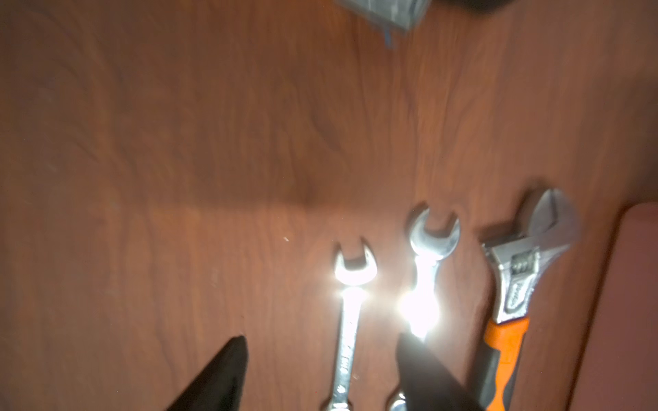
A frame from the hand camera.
The Euclidean distance from the gripper fingertips to the small open-end wrench seen at 353,277 is 2.9in.
The separation between the fingertips and the long adjustable wrench seen at 522,254 measures 5.6in.
